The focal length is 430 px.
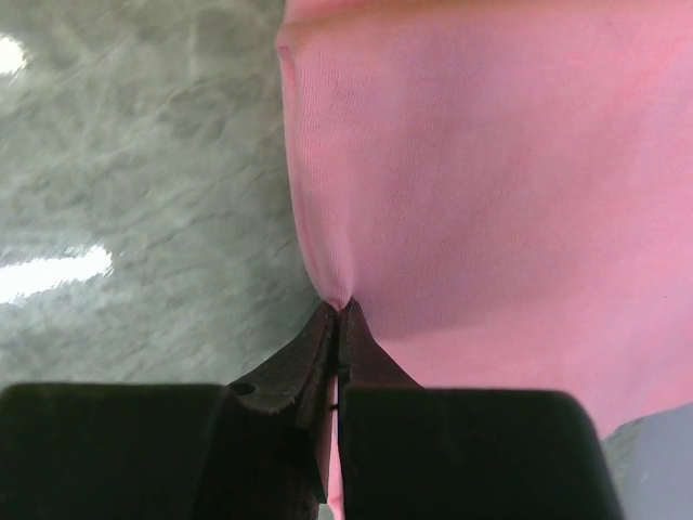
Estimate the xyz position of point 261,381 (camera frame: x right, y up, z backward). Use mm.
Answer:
(-17, -23, -78)

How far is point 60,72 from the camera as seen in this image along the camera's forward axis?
98mm

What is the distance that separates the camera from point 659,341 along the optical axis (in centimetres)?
20.9

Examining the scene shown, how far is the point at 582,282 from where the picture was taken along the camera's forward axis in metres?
0.173

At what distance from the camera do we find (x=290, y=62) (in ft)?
0.368

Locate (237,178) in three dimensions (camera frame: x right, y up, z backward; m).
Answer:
(-0.034, 0.023, -0.122)

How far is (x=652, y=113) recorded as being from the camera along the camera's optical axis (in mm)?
147

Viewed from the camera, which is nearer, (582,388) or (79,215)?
(79,215)

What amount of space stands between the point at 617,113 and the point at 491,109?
49 millimetres

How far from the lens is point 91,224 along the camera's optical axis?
0.374 ft

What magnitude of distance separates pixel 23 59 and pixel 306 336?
0.298 feet

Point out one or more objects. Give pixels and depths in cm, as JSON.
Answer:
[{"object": "pink shirt", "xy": [488, 195], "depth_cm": 14.4}]

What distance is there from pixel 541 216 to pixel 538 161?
2.1 centimetres

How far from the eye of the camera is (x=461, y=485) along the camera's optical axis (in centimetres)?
2.9

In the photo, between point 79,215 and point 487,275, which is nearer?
point 79,215

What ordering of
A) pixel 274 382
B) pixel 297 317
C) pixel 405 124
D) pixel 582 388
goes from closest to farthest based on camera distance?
pixel 274 382 → pixel 405 124 → pixel 297 317 → pixel 582 388

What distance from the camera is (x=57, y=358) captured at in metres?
0.126
